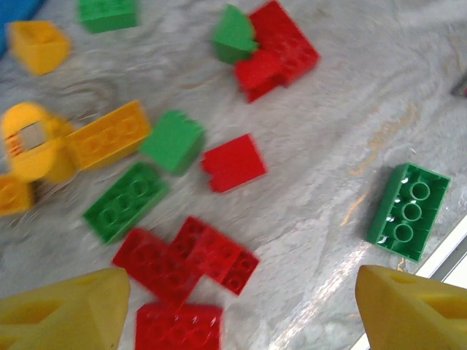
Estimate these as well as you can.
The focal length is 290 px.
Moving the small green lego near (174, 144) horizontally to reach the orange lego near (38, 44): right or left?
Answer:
left
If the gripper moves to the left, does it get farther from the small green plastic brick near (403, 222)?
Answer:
yep
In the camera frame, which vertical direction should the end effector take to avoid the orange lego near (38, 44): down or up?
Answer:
down
